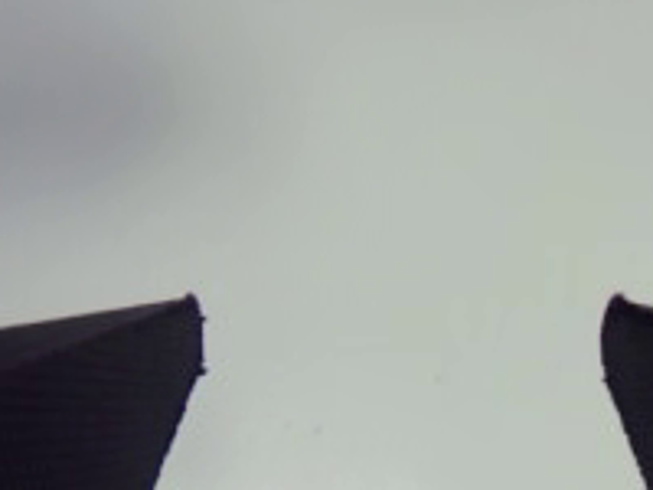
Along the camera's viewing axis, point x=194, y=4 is 280 millimetres out.
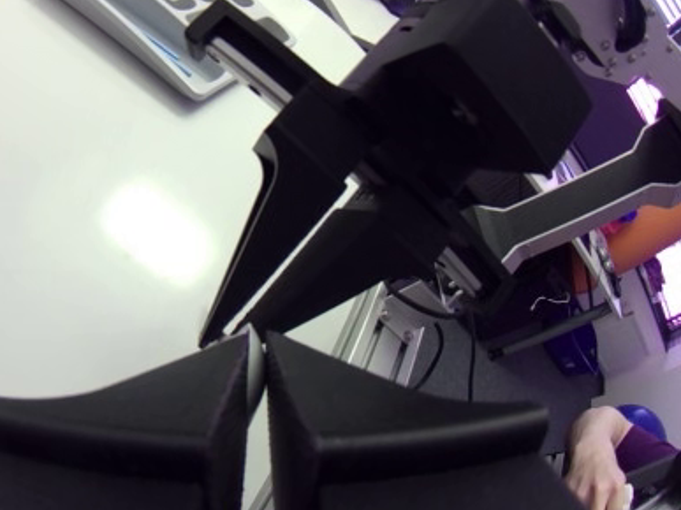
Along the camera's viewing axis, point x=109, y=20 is 369 millimetres out.
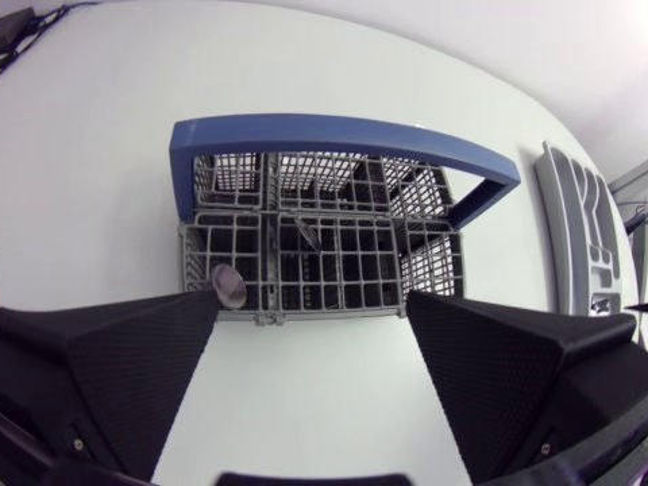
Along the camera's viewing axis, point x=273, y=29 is 439 millimetres out.
